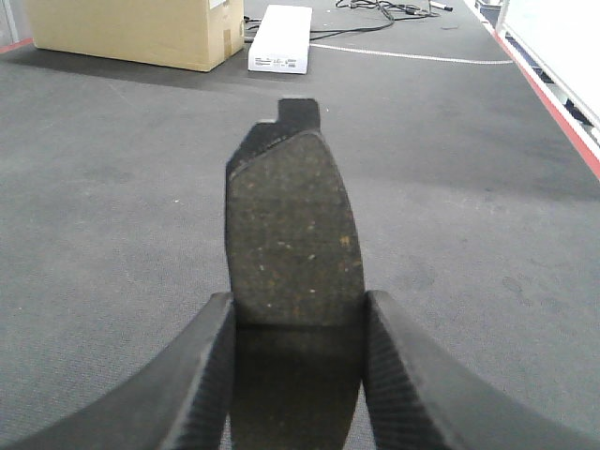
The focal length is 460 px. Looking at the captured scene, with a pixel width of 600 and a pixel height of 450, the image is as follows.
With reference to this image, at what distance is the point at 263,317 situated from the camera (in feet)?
0.414

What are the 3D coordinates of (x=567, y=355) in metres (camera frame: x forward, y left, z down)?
(0.425, -0.245, 0.133)

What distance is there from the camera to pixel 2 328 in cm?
41.8

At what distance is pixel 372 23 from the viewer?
1570 millimetres

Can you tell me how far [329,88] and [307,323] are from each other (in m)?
0.938

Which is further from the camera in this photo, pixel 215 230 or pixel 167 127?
pixel 167 127

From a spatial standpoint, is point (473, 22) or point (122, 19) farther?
point (473, 22)

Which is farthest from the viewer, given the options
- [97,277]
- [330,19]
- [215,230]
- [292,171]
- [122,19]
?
[330,19]

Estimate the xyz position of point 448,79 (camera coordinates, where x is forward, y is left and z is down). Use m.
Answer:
(1.111, -0.357, -0.313)

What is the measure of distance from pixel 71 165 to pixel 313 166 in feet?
2.100

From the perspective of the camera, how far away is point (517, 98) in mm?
1016

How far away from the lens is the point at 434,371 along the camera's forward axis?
0.083 meters

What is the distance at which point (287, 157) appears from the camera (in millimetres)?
125

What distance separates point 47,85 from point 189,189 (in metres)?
0.512

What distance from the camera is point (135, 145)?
735 millimetres

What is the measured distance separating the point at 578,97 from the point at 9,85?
3.851 feet

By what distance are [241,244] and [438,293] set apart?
40.0cm

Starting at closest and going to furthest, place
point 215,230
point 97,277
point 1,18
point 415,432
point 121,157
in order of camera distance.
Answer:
point 415,432, point 97,277, point 215,230, point 121,157, point 1,18

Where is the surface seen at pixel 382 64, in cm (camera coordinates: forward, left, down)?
(118.4, -21.3, -37.3)

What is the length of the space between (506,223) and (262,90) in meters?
0.577

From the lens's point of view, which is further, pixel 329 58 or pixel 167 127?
pixel 329 58

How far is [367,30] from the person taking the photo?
4.837 ft

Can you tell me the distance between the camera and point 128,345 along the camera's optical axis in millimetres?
410
